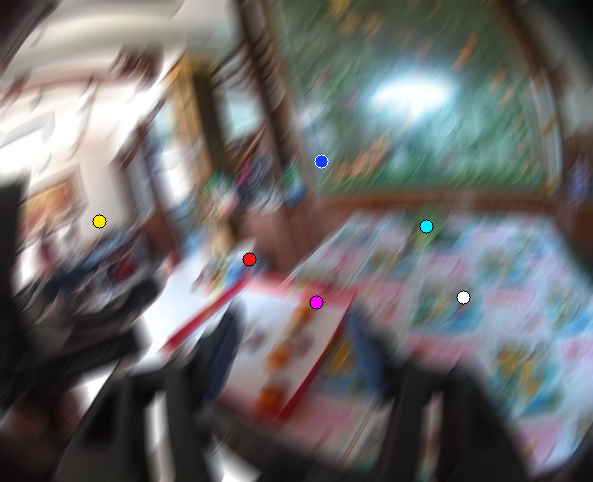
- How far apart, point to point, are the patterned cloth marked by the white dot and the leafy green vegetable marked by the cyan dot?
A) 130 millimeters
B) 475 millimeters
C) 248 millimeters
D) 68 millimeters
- C
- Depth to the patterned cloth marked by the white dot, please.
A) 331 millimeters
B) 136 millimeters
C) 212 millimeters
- A
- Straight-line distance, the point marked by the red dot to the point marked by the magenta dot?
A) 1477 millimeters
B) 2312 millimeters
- A
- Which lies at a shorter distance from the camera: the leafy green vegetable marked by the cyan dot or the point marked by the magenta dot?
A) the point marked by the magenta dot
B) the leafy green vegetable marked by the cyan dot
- A
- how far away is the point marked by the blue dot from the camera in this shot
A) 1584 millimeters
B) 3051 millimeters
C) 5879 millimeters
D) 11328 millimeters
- A
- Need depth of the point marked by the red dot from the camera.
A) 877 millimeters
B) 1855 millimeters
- B
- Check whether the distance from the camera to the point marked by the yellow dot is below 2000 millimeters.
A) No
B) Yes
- A
